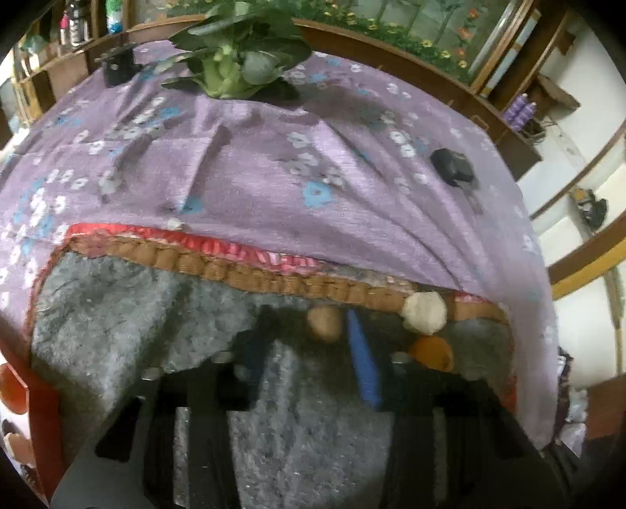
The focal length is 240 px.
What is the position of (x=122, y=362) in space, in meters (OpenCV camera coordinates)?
(-0.101, 0.058, 0.091)

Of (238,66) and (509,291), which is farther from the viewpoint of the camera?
(509,291)

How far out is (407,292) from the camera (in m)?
0.151

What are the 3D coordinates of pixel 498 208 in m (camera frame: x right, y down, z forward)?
(0.263, -0.065, 0.255)

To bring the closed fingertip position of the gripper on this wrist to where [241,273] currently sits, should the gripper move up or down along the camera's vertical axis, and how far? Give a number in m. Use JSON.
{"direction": "up", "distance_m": 0.025}

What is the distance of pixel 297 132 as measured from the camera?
0.208 m

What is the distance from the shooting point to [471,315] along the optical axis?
150 mm

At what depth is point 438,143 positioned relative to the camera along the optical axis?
11.24 inches

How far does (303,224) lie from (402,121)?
0.818 ft

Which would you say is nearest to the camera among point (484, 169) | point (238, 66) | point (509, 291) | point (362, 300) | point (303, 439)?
point (303, 439)

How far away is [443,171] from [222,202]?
0.783 feet

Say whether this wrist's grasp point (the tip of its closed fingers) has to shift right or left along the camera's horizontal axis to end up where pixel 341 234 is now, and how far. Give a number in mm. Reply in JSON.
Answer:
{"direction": "right", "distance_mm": 22}

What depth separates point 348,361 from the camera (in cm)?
12.6

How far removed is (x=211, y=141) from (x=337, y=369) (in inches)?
7.64

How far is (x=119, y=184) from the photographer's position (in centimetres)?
14.2

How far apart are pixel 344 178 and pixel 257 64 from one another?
0.135 meters

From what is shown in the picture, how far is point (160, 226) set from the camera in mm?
129

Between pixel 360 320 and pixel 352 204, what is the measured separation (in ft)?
0.304

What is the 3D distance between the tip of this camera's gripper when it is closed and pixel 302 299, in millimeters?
11

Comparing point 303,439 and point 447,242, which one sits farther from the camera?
point 447,242

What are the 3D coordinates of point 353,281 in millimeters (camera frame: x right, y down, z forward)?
(26, 16, 144)

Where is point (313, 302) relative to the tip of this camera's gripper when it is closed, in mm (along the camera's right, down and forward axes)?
(2, -9, 3)

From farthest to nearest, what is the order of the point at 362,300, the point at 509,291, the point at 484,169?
the point at 484,169
the point at 509,291
the point at 362,300

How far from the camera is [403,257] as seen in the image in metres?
0.167

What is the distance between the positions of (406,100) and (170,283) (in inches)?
17.23

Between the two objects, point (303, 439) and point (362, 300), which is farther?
point (362, 300)

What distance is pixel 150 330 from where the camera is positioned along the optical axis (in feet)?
0.336
